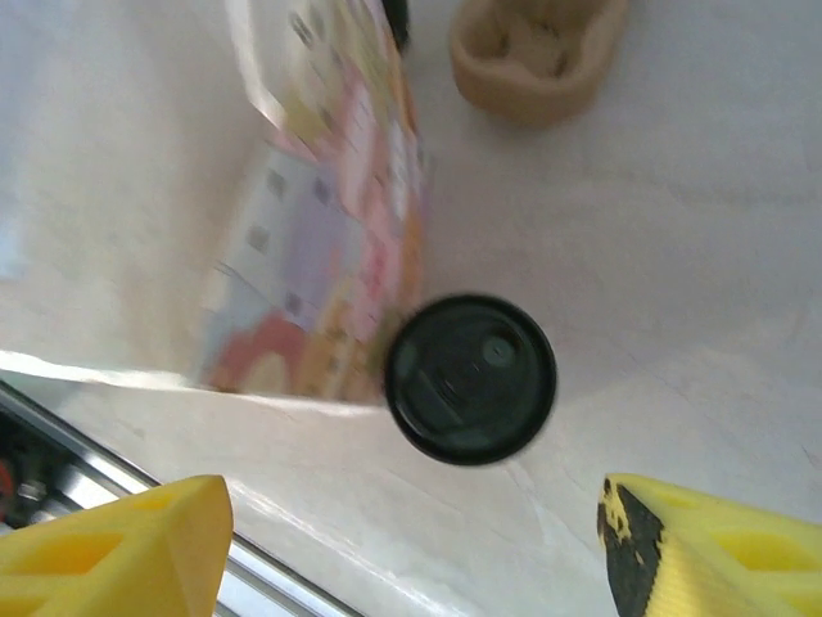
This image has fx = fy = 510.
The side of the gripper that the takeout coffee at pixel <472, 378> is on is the right.
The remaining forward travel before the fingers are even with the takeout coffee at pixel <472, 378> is 5.5 in.
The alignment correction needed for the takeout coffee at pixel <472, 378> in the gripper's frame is 1.2 in to the right and 2.6 in down.
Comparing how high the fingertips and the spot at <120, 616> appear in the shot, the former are higher.
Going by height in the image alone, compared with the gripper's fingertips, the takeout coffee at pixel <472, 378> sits higher.
